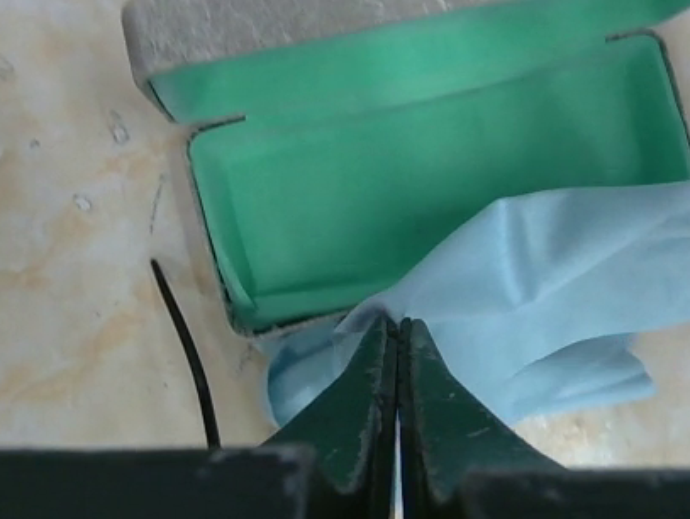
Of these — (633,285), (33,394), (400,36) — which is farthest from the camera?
(33,394)

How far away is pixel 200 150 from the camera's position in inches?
7.90

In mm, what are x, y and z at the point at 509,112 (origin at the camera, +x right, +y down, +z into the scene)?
(56, -50, 221)

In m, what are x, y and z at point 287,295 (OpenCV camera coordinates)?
(-0.017, 0.011, 0.206)

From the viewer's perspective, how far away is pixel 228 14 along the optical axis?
0.131 m

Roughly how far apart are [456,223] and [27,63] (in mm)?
143

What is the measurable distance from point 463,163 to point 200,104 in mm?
90

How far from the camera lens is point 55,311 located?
208 millimetres

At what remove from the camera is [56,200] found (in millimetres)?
209

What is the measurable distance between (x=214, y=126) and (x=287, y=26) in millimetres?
71

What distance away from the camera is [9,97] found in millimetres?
208

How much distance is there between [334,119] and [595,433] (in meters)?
0.139

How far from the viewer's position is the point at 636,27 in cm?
20.5

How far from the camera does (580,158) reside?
0.223 meters

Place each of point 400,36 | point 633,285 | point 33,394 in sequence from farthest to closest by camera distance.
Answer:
point 33,394, point 633,285, point 400,36

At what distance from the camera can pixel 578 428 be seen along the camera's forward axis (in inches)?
8.79

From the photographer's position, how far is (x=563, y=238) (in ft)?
0.547

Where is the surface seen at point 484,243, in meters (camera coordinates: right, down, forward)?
(0.035, -0.004, 0.164)

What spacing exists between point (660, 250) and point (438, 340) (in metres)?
0.064

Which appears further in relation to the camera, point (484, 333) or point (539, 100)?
point (539, 100)

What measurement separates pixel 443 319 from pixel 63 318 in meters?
0.120

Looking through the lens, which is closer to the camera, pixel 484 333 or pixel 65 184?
pixel 484 333

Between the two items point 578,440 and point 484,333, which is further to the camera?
point 578,440
